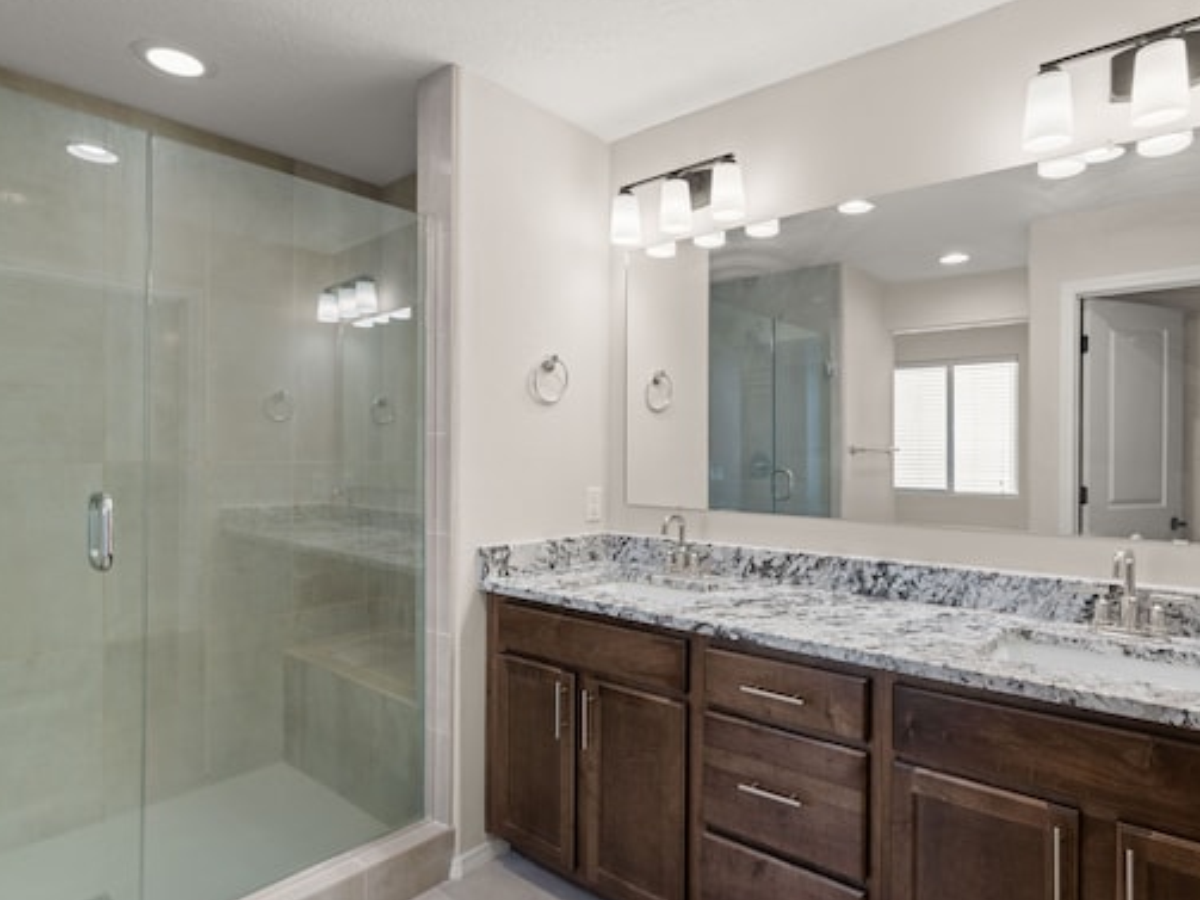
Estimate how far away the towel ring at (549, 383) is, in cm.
252.4
